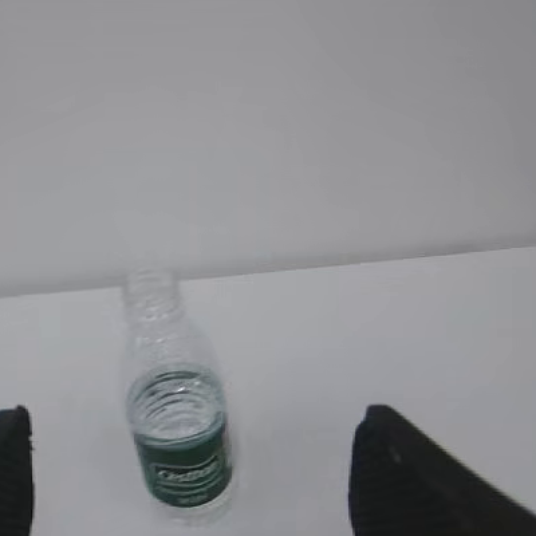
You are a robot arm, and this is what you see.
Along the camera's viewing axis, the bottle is 14.5 inches out.
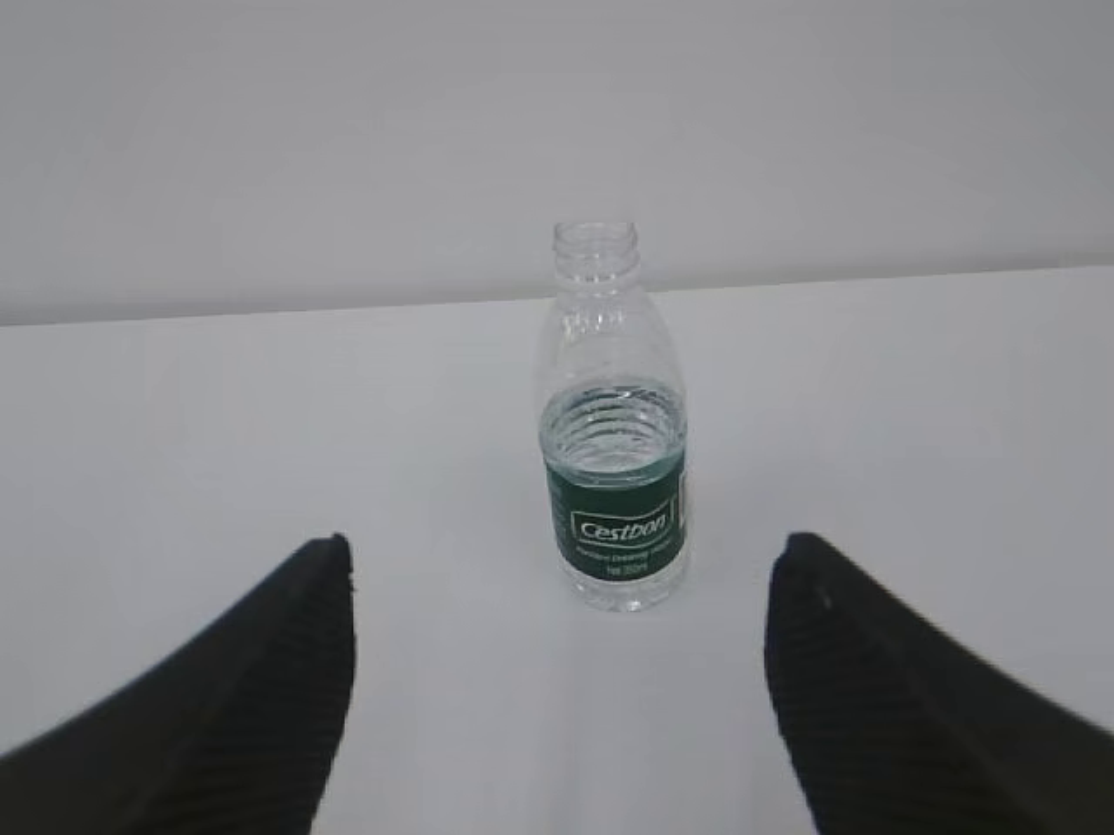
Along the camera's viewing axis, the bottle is 12.9 inches out.
